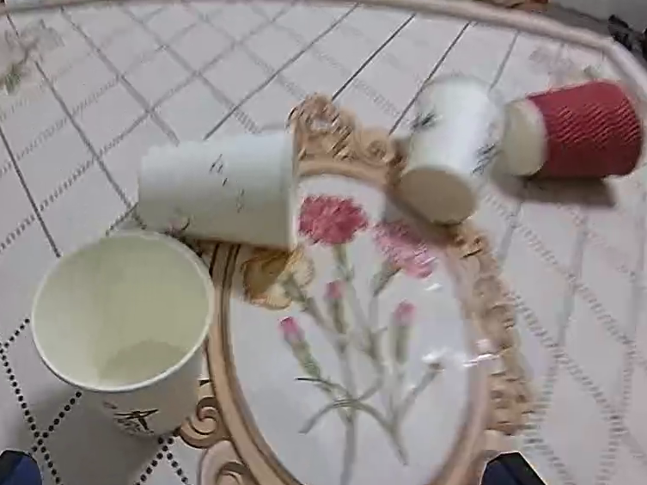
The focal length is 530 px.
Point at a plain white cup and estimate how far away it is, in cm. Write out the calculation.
Pixel: (232, 187)
Edges: (216, 140), (216, 239)
Size in the image = 239 - 140 = 99 px
Physical size: about 5.6 cm
Distance = focal length * physical size / size in the image = 530 * 5.6 / 99 = 30.0 cm
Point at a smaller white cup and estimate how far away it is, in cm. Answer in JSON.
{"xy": [457, 125], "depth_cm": 31.9}
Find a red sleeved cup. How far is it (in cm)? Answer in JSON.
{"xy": [586, 130], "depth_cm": 33.2}
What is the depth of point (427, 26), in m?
0.51
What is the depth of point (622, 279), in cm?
33.4
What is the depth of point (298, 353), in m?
0.29
